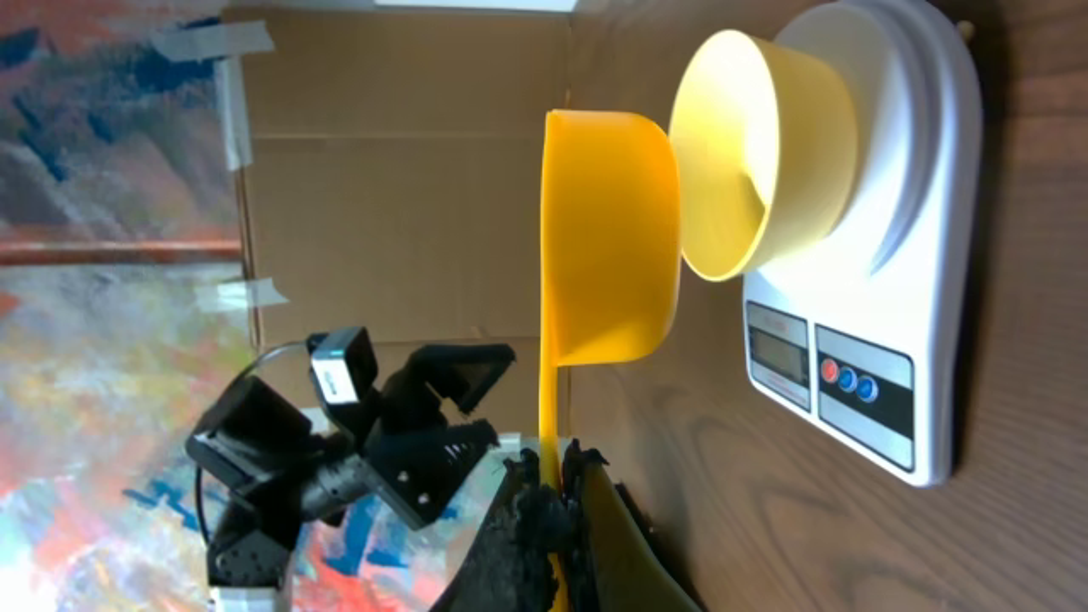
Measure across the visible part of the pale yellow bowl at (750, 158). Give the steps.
True size ≈ 9.2 cm
Edge pixels: (753, 38), (777, 254)
Apparent size = √((777 - 753)² + (254 - 38)²) = 217 px
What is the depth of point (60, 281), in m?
0.98
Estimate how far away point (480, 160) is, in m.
1.03
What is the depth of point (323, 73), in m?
0.97
